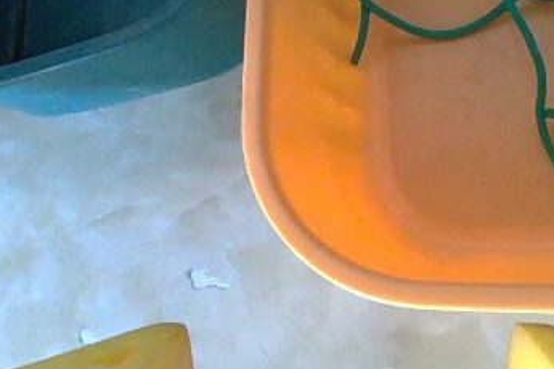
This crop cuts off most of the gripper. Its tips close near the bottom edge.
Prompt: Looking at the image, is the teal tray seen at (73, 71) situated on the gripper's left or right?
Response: Left.

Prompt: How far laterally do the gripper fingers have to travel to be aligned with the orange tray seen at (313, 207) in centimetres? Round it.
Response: Left by 1 cm.

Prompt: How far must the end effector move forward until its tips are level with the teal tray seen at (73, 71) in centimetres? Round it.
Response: Roughly 12 cm.

